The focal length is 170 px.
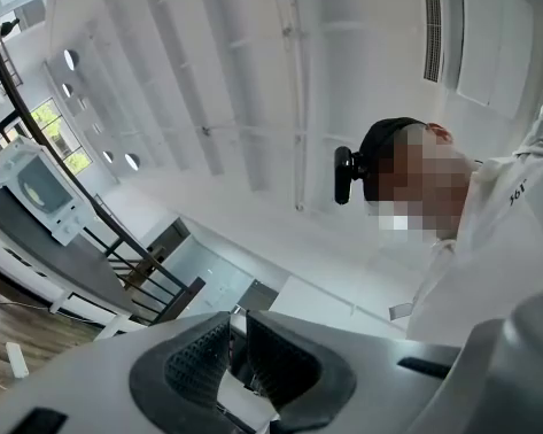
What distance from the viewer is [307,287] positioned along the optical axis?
8.519ft

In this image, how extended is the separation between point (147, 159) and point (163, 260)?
4.098 meters

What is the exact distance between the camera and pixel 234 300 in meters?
4.368

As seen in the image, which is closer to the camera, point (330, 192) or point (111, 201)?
point (330, 192)

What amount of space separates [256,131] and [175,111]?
246.4 cm

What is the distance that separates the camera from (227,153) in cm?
396.7

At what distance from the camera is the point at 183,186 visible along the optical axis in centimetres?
473.8

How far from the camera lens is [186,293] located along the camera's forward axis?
2494mm

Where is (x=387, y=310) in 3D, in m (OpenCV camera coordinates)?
(1.724, 1.299, 2.155)

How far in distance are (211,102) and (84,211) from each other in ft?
11.691

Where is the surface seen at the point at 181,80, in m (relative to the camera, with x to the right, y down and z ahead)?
(-1.830, -3.077, 2.981)

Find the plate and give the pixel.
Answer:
(32, 192)

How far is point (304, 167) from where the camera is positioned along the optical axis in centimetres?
289.5

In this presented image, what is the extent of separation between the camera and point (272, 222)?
3.511 meters

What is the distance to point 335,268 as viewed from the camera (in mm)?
2725

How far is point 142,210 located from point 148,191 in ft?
2.507

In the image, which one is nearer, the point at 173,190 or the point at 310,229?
the point at 310,229
